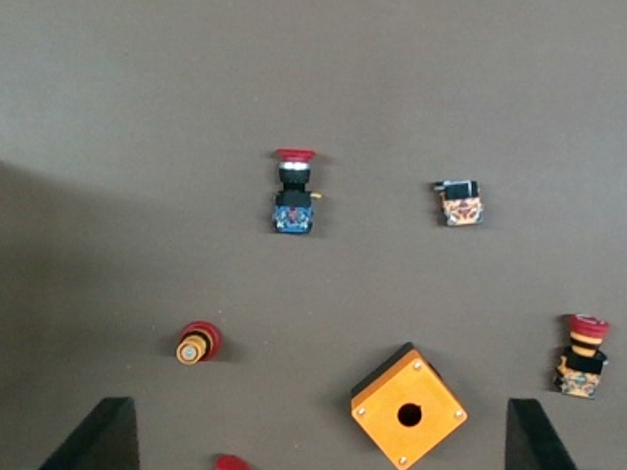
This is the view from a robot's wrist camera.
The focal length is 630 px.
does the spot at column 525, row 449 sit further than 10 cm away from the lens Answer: yes
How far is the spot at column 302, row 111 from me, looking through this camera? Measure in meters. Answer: 0.601 m
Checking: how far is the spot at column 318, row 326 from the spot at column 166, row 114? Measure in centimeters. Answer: 25.0 cm
